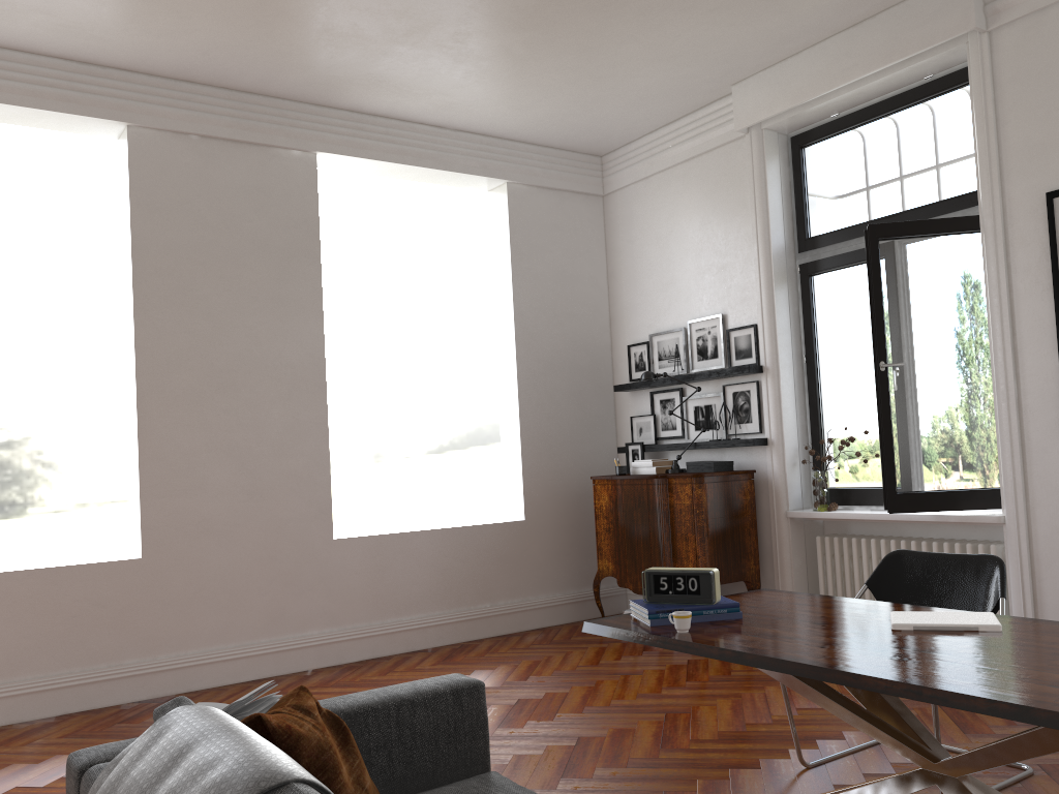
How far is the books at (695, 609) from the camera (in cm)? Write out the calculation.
Endpoints: (631, 607), (739, 605)
Physical size: about 40.3 cm
Size in pixels = sqrt((739 - 631)^2 + (607 - 605)^2) = 108 px
Focal length: about 920 px
Distance = focal length * physical size / size in pixels = 920 * 40.3 / 108 = 343.3 cm
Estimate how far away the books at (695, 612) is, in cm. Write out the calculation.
Endpoints: (629, 609), (740, 614)
Physical size: about 41.2 cm
Size in pixels = sqrt((740 - 629)^2 + (614 - 609)^2) = 111 px
Distance = focal length * physical size / size in pixels = 920 * 41.2 / 111 = 341.5 cm
